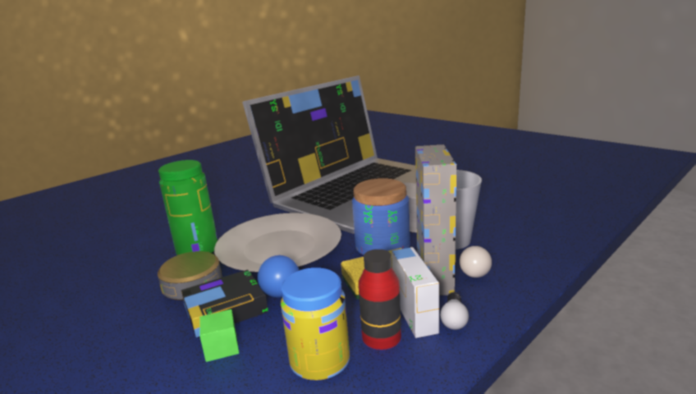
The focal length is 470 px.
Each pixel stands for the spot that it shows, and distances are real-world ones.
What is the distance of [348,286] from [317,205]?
277mm

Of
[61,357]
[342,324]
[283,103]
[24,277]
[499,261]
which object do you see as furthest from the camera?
[283,103]

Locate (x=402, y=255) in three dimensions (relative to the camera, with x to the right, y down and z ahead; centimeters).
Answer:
(6.8, 7.3, 57.8)

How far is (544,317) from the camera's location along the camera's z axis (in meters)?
0.57

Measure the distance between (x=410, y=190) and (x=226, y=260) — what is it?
32.2 cm

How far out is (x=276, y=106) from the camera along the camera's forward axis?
936mm

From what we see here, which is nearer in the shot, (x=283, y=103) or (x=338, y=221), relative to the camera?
(x=338, y=221)

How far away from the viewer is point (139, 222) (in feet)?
3.00

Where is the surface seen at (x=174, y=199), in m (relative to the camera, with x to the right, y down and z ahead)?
(-0.264, 0.004, 0.710)

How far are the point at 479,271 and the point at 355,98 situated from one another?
0.60 m

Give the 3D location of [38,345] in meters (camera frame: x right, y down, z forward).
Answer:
(-0.382, 0.183, 0.577)

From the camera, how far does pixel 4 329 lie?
61.3 cm

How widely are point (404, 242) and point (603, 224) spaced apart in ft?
1.12

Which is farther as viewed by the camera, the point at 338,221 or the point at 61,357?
the point at 338,221

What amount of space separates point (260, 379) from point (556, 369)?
5.195 ft

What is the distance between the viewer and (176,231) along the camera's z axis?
73.2 centimetres

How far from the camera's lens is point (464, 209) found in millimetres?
692

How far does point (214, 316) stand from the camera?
544mm

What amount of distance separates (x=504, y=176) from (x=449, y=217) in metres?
0.49

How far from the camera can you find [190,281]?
2.081ft

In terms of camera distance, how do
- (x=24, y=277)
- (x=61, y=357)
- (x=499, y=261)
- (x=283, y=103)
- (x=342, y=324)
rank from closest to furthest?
1. (x=342, y=324)
2. (x=61, y=357)
3. (x=499, y=261)
4. (x=24, y=277)
5. (x=283, y=103)

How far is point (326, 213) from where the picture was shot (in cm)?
85.8

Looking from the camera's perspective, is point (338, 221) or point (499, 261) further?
point (338, 221)
